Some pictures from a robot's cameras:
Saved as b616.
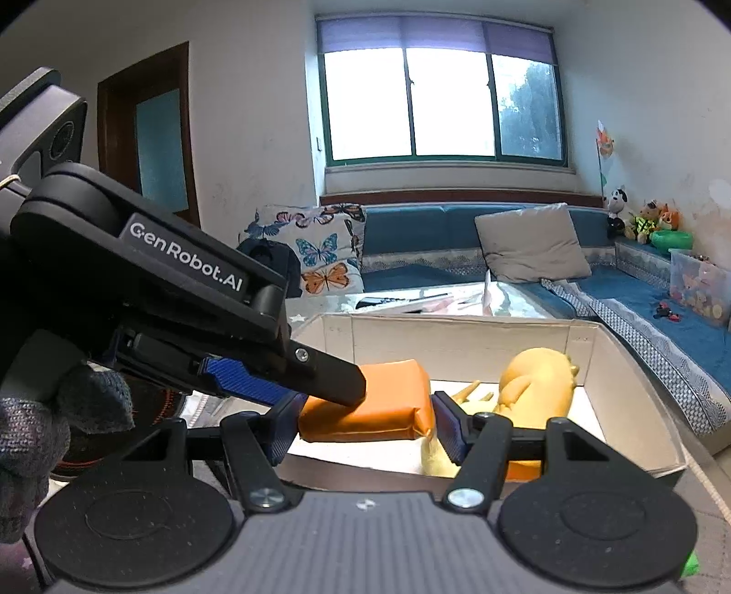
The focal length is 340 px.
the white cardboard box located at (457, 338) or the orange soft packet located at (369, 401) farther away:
the white cardboard box
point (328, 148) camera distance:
240 cm
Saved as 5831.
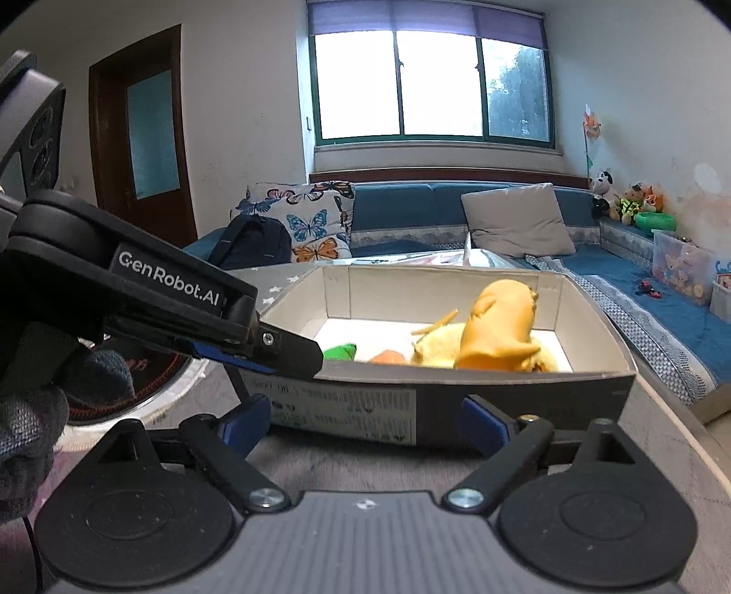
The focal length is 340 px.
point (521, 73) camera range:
214 cm
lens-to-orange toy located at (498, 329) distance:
20 cm
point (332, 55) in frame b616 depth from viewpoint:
212 cm
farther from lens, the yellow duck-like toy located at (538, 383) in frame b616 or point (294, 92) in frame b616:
point (294, 92) in frame b616
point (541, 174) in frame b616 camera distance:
231 cm
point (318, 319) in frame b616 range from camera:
33 cm
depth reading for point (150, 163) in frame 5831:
210 cm
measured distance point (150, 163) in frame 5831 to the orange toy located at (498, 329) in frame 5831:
288 cm
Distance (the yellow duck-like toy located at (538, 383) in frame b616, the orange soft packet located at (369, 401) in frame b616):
10 cm
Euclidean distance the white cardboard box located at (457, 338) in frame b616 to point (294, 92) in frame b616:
202 cm
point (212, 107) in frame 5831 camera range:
170 cm
